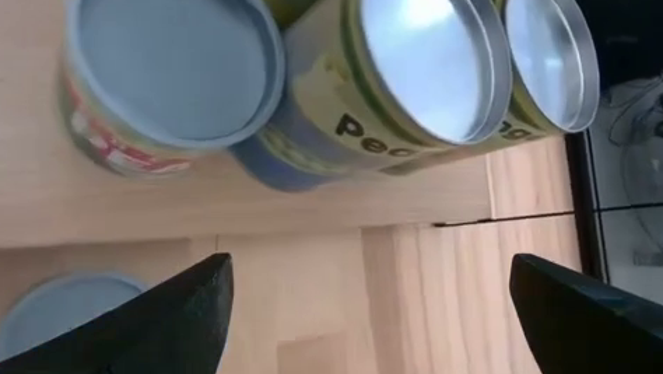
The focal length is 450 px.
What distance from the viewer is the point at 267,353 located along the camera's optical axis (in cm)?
24.1

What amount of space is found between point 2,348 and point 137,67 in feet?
0.351

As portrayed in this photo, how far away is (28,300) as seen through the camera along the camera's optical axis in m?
0.160

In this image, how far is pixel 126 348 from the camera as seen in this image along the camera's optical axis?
2.43 inches

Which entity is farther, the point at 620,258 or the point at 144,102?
the point at 620,258

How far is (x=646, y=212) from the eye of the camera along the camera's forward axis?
104.04 inches

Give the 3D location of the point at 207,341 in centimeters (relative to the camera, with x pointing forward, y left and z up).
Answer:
(8.8, 2.4, -3.0)

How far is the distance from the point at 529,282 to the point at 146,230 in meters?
0.137

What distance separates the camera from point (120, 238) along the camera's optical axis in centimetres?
16.8

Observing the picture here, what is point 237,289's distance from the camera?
9.33 inches

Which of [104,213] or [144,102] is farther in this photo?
[104,213]

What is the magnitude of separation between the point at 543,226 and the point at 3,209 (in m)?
0.415

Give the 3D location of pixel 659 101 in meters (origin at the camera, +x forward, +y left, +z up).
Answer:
(2.735, -2.014, 0.524)

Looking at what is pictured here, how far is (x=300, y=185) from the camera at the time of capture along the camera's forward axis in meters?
0.200

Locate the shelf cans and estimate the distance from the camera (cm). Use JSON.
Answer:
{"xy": [431, 41], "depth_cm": 14.4}

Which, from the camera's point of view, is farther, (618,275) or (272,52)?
(618,275)

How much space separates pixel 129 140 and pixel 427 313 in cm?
24.3

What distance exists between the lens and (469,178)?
294mm
